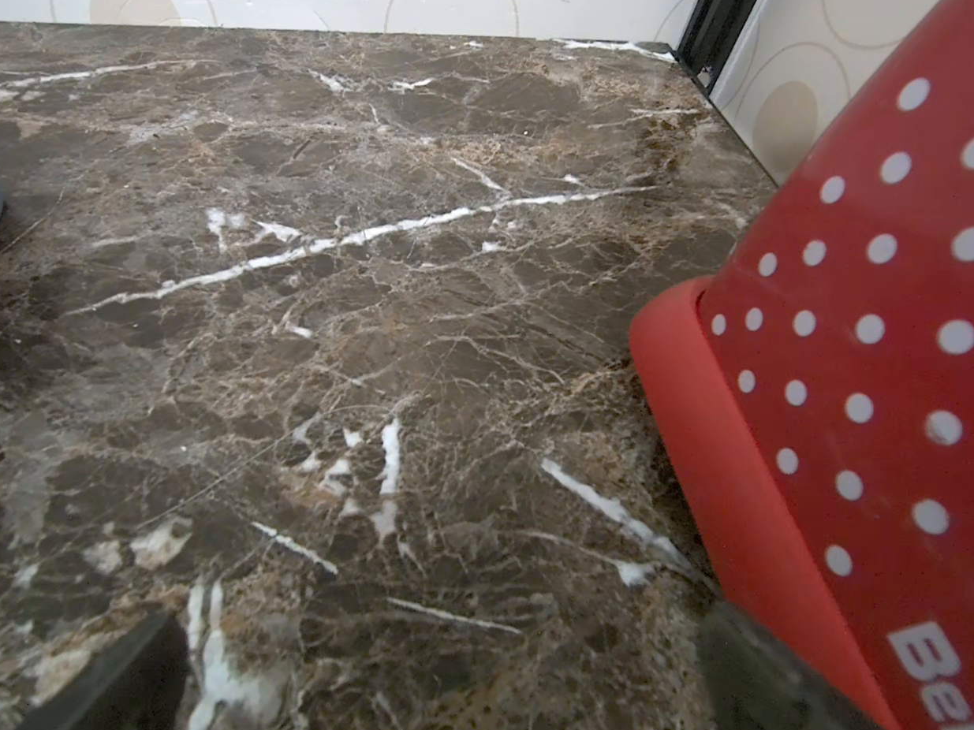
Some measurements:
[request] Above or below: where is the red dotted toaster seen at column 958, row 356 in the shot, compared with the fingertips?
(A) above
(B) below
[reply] A
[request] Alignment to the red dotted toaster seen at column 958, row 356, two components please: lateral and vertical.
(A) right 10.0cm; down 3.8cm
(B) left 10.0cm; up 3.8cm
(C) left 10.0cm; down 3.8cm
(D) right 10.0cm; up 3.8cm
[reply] D
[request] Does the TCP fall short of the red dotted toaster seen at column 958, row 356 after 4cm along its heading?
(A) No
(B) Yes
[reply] A
